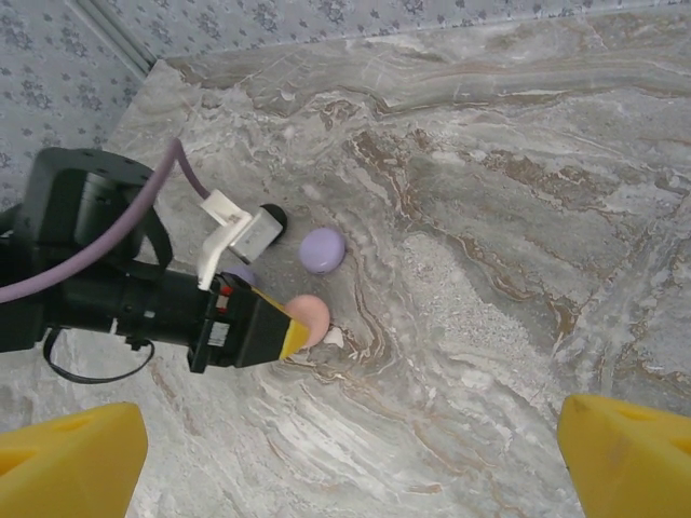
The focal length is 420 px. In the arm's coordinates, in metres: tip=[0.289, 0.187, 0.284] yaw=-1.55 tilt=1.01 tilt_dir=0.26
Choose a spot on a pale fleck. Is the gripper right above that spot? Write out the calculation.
Pale fleck: at (336, 337)
Spot straight below the gripper: (480, 474)
Offset right in the picture ≈ -0.115 m
Offset up in the picture ≈ 0.120 m
Picture right, in the arm's axes = (cos(yaw), sin(yaw)) = (cos(-1.55), sin(-1.55)) = (0.021, -1.000)
Picture up, in the arm's axes = (-sin(yaw), cos(yaw)) = (1.000, 0.021)
Move = offset right × picture right + offset up × picture up = -0.115 × (0.021, -1.000) + 0.120 × (1.000, 0.021) = (0.118, 0.118) m
Target = tip + move = (0.289, 0.187) + (0.118, 0.118) = (0.407, 0.305) m
Length of the move = √(0.118² + 0.118²) = 0.167 m
Lined up (within 0.02 m)? 0.167 ≥ 0.02, so no
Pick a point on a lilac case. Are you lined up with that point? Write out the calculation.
Lilac case: at (321, 249)
Spot straight below the gripper: (480, 474)
Offset right in the picture ≈ -0.122 m
Offset up in the picture ≈ 0.207 m
Picture right, in the arm's axes = (cos(yaw), sin(yaw)) = (cos(-1.55), sin(-1.55)) = (0.021, -1.000)
Picture up, in the arm's axes = (-sin(yaw), cos(yaw)) = (1.000, 0.021)
Move = offset right × picture right + offset up × picture up = -0.122 × (0.021, -1.000) + 0.207 × (1.000, 0.021) = (0.204, 0.126) m
Target = tip + move = (0.289, 0.187) + (0.204, 0.126) = (0.493, 0.313) m
Length of the move = √(0.204² + 0.126²) = 0.240 m
Lined up (within 0.02 m)? 0.240 ≥ 0.02, so no
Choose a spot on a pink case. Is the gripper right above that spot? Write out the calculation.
Pink case: at (310, 316)
Spot straight below the gripper: (480, 474)
Offset right in the picture ≈ -0.128 m
Offset up in the picture ≈ 0.134 m
Picture right, in the arm's axes = (cos(yaw), sin(yaw)) = (cos(-1.55), sin(-1.55)) = (0.021, -1.000)
Picture up, in the arm's axes = (-sin(yaw), cos(yaw)) = (1.000, 0.021)
Move = offset right × picture right + offset up × picture up = -0.128 × (0.021, -1.000) + 0.134 × (1.000, 0.021) = (0.131, 0.131) m
Target = tip + move = (0.289, 0.187) + (0.131, 0.131) = (0.420, 0.318) m
Length of the move = √(0.131² + 0.131²) = 0.185 m
Lined up (within 0.02 m)? 0.185 ≥ 0.02, so no
